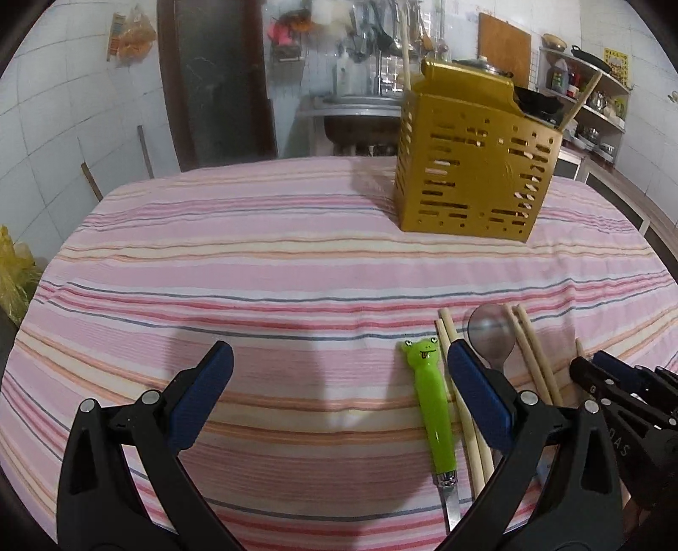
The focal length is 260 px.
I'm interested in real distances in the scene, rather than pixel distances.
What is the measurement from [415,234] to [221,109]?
150.8 centimetres

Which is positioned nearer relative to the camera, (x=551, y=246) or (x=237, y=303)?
(x=237, y=303)

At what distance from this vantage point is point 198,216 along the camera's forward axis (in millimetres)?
257

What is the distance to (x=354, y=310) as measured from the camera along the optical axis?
17.4cm

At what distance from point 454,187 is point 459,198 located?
1.3cm

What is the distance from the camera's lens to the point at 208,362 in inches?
3.45

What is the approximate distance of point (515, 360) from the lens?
5.40 inches

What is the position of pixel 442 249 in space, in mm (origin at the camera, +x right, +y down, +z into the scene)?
(92, -19, 222)

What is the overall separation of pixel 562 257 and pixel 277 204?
0.323 m

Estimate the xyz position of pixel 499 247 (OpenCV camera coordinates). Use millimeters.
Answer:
(159, -23, 224)

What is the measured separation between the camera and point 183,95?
1073mm

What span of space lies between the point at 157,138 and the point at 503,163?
1.802 meters

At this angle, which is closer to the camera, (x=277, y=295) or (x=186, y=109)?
(x=277, y=295)

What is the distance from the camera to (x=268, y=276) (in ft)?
0.642

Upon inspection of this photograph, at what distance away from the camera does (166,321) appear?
160mm

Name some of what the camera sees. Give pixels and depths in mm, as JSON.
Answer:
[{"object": "metal spoon", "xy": [492, 335], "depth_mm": 148}, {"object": "gold slotted utensil holder", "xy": [472, 169], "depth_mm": 194}, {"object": "sink", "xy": [356, 110], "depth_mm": 789}, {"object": "green frog-handled utensil", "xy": [432, 403], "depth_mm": 119}]

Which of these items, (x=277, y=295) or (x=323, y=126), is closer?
(x=277, y=295)

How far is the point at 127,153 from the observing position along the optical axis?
3.454 ft
